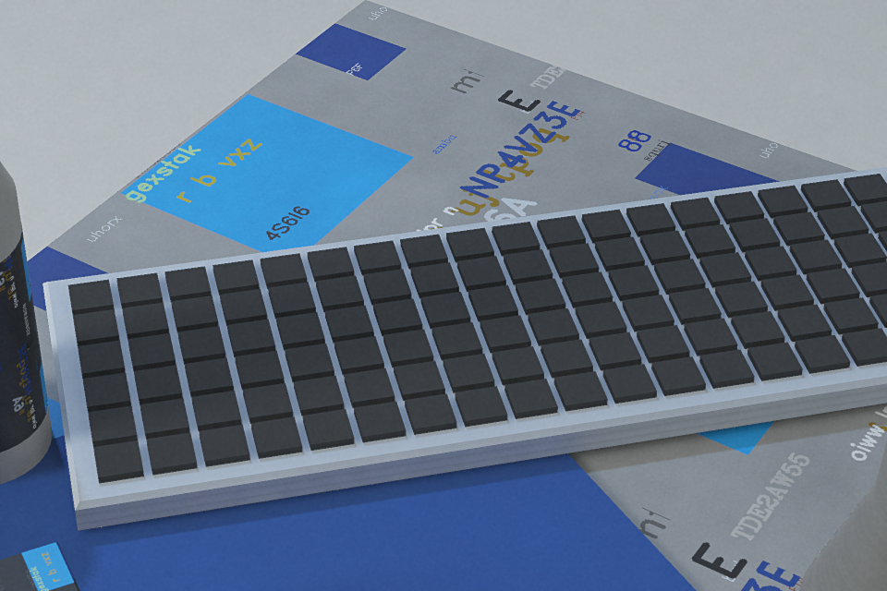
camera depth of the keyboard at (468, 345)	0.813 metres
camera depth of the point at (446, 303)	0.833 metres
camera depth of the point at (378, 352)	0.810 metres
